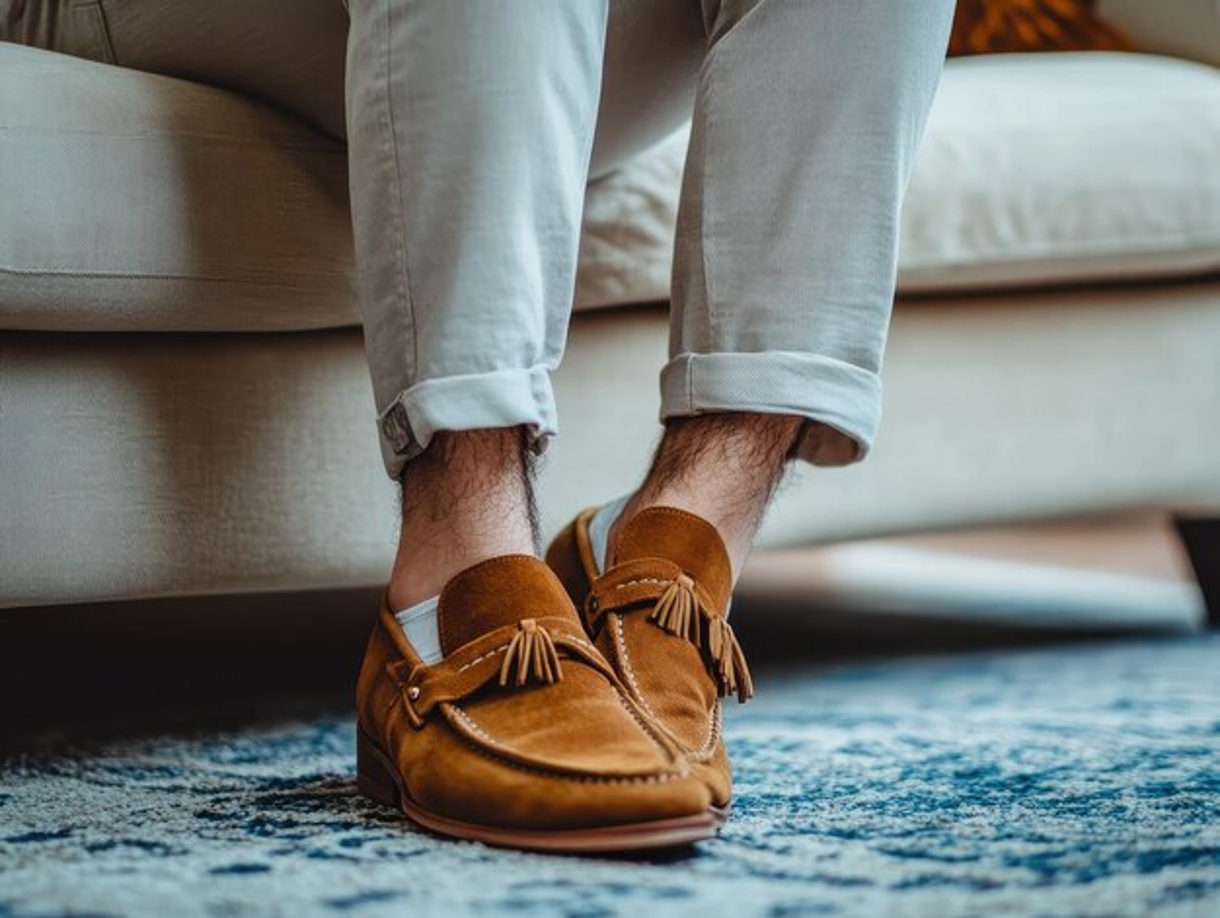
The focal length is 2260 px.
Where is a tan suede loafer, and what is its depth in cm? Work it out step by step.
Position in the image: (517, 727)
Edge pixels: (369, 642), (708, 837)
Size in the image = √((708 − 369)² + (837 − 642)²) = 391 px
Actual size ≈ 20.7 cm
Depth = focal length × actual size ÷ size in the image = 2260 × 20.7 ÷ 391 = 119.6 cm
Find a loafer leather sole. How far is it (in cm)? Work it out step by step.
Position in the image: (560, 839)
Edge pixels: (357, 784), (708, 839)
Size in the image = √((708 − 357)² + (839 − 784)²) = 355 px
Actual size ≈ 18.0 cm
Depth = focal length × actual size ÷ size in the image = 2260 × 18.0 ÷ 355 = 114.6 cm
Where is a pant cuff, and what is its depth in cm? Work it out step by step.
Position in the image: (782, 396)
Edge pixels: (661, 371), (879, 418)
Size in the image = √((879 − 661)² + (418 − 371)²) = 223 px
Actual size ≈ 13.0 cm
Depth = focal length × actual size ÷ size in the image = 2260 × 13.0 ÷ 223 = 131.7 cm
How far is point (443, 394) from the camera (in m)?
1.216
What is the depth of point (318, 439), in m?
1.597
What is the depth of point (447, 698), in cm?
121.2
